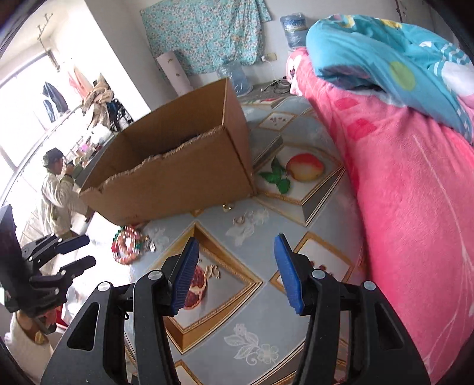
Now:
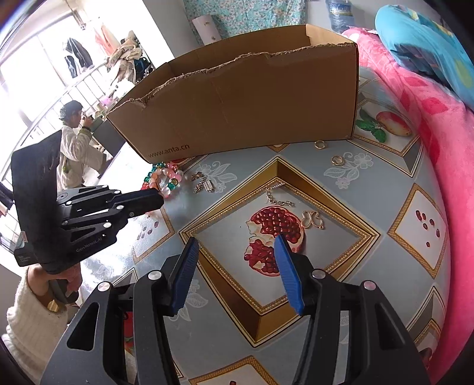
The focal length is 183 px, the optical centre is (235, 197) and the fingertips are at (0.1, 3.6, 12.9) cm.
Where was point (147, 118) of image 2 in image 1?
[105, 200]
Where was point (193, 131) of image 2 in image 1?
[137, 207]
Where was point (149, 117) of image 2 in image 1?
[106, 199]
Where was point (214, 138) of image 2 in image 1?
[152, 210]
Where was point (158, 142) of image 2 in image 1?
[118, 213]
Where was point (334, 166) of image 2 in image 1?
[234, 225]
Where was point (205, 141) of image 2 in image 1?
[147, 212]
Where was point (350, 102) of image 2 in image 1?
[239, 172]
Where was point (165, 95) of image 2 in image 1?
[111, 187]
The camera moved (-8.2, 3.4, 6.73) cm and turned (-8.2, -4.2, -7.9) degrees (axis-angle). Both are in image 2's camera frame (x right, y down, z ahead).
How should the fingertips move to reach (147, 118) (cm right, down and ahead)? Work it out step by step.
Match in image 1: (105, 200)
Lens distortion: too large to triangulate
Estimated depth ≈ 17.8 cm
Right of the camera ≈ -10.0 cm
Down from the camera ≈ -9.0 cm
From the fingertips = (right, down, depth) - fingertips = (-10.0, -9.0, 17.8) - (0.1, 3.6, 12.9) = (-10.1, -12.6, 4.9) cm
Is that point where the fingertips would close? no
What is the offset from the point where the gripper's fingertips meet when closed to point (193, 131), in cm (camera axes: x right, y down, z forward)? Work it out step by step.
Match in image 1: (137, 207)
Lens distortion: too large to triangulate
Estimated depth ≈ 19.4 cm
Right of the camera ≈ -4.7 cm
Down from the camera ≈ -7.3 cm
From the fingertips = (right, down, depth) - fingertips = (-4.7, -7.3, 19.4) - (0.1, 3.6, 12.9) = (-4.8, -10.9, 6.5) cm
Is that point where the fingertips would close? no
